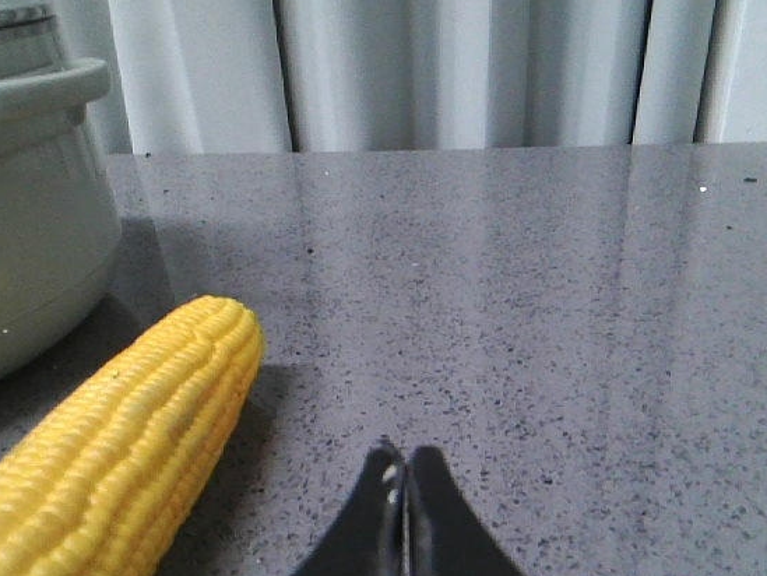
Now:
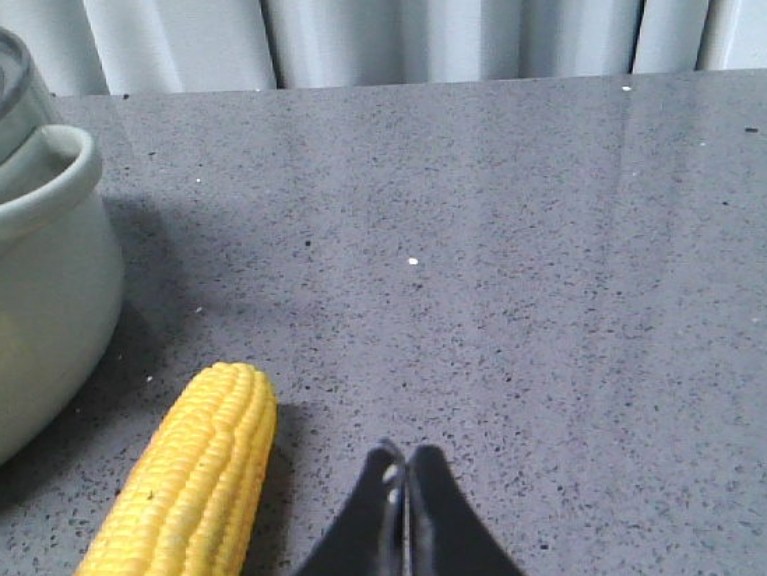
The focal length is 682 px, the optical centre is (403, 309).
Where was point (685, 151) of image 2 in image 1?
[686, 193]
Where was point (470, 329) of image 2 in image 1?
[471, 312]
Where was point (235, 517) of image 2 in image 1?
[206, 413]
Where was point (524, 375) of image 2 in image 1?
[527, 346]
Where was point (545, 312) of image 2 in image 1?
[549, 301]
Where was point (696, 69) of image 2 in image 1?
[694, 141]
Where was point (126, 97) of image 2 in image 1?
[148, 155]
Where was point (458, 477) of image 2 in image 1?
[455, 424]
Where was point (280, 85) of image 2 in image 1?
[295, 150]
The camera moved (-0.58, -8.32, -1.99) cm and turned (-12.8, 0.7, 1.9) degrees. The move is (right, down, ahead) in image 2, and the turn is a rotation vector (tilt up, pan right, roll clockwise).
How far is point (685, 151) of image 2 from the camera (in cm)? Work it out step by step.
Same point in image 1: (686, 193)
Lens distortion: small
Corrected for the turn = (686, 193) rotated by (12.8, -0.7, -1.9) degrees = (688, 18)
Disparity in y = 18 − 151 = -133 px
Pixels from centre = 18 − 309 = -291 px
Depth = (focal length × move down − pixels from centre × move ahead) / disparity = (682 × (-8.32) − (-291) × (-1.99)) / (-133) = (-5674.24 − 579.09) / (-133) = -6253.33 / (-133) = 47.0 cm
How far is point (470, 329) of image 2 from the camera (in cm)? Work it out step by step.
Same point in image 1: (471, 312)
Lens distortion: small
Corrected for the turn = (471, 312) rotated by (12.8, -0.7, -1.9) degrees = (462, 155)
Disparity in y = 155 − 329 = -174 px
Pixels from centre = 155 − 309 = -154 px
Depth = (focal length × move down − pixels from centre × move ahead) / disparity = (682 × (-8.32) − (-154) × (-1.99)) / (-174) = (-5674.24 − 306.46) / (-174) = -5980.7 / (-174) = 34.4 cm
